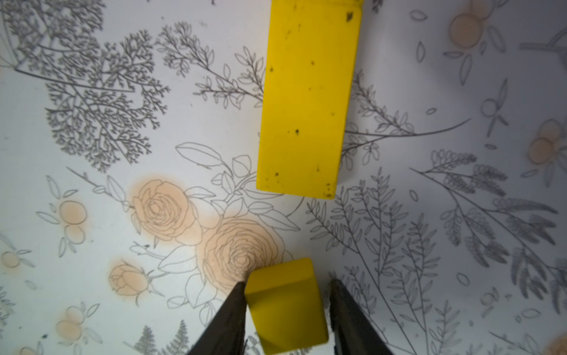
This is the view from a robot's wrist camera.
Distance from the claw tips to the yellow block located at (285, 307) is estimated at 12 millimeters.
